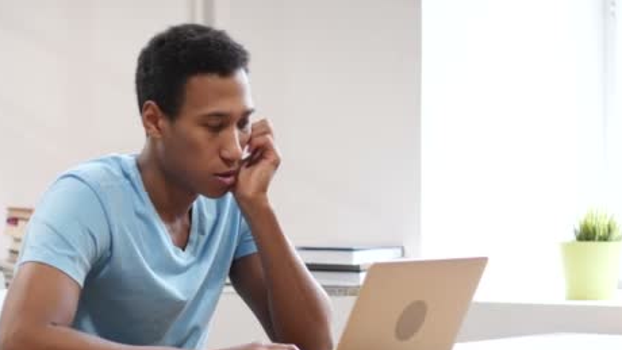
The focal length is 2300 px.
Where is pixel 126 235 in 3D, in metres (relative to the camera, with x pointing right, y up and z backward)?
(-0.30, -0.10, -3.78)

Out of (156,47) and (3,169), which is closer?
(156,47)

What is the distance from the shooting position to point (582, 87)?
5.99 metres

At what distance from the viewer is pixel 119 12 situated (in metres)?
6.27

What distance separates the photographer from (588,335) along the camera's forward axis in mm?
4431

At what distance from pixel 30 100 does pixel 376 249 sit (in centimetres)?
146

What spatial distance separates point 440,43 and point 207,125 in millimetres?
1829

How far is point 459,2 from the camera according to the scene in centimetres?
568

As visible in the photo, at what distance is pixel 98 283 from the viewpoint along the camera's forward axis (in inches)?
150

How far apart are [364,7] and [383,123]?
0.96 ft

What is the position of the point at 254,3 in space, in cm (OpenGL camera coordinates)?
(-14, 44, -589)

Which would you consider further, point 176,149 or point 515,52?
point 515,52

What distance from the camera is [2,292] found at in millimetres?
3904

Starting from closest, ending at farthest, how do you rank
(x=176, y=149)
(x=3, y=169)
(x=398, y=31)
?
1. (x=176, y=149)
2. (x=398, y=31)
3. (x=3, y=169)

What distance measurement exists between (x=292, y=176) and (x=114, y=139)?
685mm

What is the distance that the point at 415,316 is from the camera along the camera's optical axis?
325cm

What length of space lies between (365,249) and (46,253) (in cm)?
199

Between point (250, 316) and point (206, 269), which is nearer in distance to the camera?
point (206, 269)

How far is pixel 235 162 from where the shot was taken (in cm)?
390

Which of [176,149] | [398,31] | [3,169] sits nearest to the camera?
[176,149]

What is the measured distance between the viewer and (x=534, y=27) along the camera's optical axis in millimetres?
5923

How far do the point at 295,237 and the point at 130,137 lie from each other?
27.0 inches

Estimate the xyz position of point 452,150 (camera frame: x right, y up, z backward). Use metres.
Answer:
(0.35, 0.06, -5.69)
